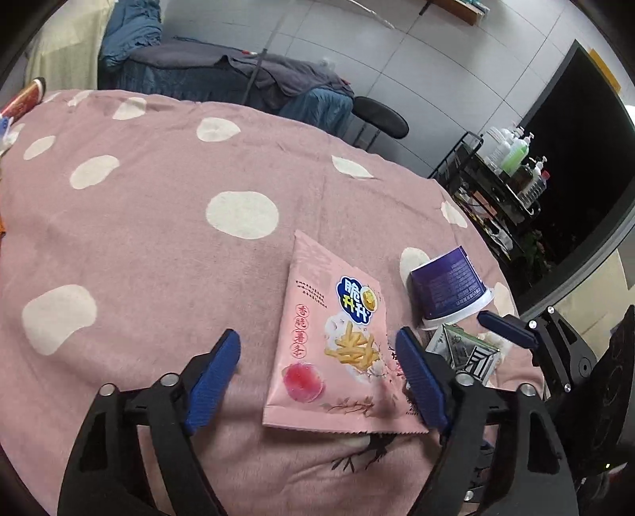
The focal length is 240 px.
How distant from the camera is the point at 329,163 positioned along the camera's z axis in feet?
1.016

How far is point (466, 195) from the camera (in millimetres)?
669

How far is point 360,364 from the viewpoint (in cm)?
12.6

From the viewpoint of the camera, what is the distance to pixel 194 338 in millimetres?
131

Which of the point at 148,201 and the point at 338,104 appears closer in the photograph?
the point at 148,201

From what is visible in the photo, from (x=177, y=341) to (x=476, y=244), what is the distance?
1.381ft

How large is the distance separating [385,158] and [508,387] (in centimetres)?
129.3

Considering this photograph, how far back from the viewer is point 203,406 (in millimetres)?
69

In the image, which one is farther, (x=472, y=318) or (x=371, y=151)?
(x=371, y=151)

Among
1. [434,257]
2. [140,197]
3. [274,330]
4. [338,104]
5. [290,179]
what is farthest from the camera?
[338,104]

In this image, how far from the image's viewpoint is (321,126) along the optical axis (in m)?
0.861

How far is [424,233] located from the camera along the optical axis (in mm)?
299

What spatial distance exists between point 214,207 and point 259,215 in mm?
43

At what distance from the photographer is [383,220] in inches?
10.94

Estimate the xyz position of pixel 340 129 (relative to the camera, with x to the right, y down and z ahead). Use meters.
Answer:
(0.107, -0.669, 1.060)

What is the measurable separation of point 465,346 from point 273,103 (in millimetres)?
819

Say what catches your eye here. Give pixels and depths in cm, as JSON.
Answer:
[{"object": "bench", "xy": [159, 246], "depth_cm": 16.0}, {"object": "pink snack packet", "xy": [333, 341], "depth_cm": 12.8}]

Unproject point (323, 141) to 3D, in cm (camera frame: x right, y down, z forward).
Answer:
(0.8, -19.9, 35.4)
